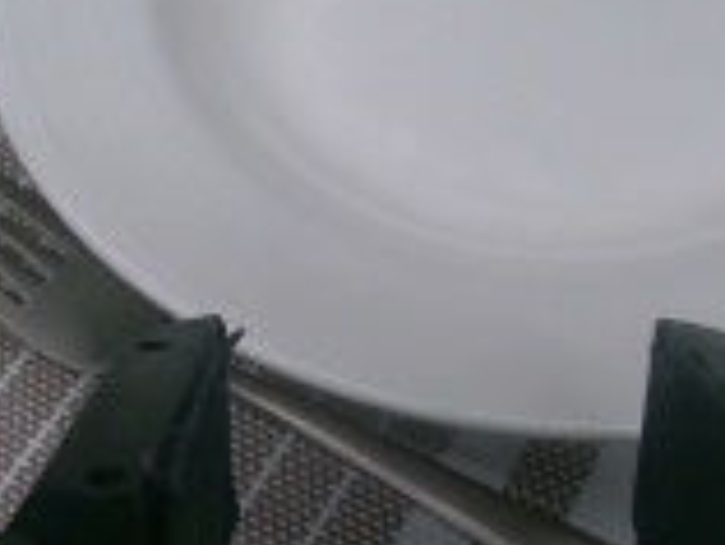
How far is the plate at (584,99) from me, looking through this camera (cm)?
20.6
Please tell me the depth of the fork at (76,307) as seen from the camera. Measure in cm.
18.5
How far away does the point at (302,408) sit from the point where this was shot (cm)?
17.2
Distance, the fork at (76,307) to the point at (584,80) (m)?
0.110
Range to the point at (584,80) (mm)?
209
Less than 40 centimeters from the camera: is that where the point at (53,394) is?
yes
